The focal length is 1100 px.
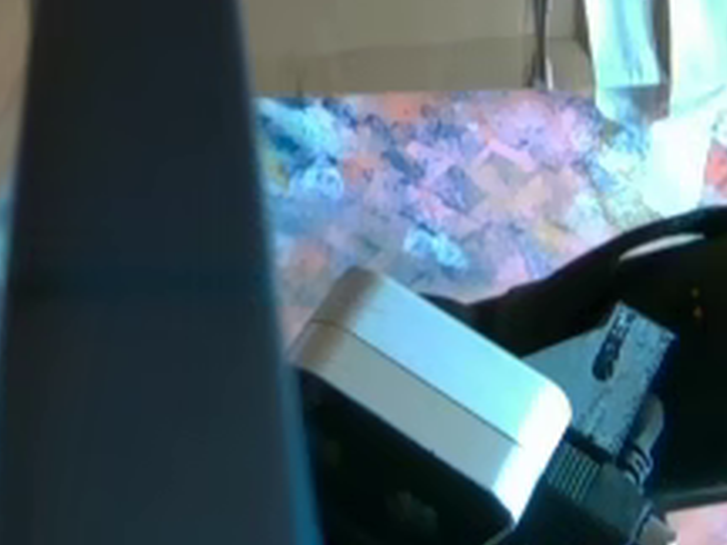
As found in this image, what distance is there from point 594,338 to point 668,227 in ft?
0.111

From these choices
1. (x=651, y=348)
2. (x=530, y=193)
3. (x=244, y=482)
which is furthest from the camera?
(x=530, y=193)

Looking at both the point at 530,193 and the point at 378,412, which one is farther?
the point at 530,193

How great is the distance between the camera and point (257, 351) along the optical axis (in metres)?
0.064

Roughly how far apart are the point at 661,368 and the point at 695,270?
2.3 cm

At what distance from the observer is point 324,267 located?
1.099 m

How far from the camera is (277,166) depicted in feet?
3.369

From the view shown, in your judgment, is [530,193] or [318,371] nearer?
[318,371]

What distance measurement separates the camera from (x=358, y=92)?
3.189 ft

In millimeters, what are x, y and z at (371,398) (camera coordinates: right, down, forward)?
(0, 19, 177)

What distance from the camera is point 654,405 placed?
10.30 inches

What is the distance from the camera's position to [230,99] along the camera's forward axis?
0.076 meters

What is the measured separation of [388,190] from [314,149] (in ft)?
0.264

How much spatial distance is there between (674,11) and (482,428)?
0.820 meters

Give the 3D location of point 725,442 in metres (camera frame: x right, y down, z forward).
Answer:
(0.076, 0.036, 0.260)

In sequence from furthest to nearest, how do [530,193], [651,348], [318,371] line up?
1. [530,193]
2. [651,348]
3. [318,371]

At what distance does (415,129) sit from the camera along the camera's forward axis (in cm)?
100.4

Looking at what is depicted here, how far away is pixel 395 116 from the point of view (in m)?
0.994

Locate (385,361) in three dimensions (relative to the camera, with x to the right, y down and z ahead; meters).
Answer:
(0.003, 0.014, 0.180)

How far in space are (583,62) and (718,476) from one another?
73.7 cm

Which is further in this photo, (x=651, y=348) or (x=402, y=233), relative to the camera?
(x=402, y=233)

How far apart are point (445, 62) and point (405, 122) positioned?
0.071 meters

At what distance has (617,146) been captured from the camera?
101.6 centimetres
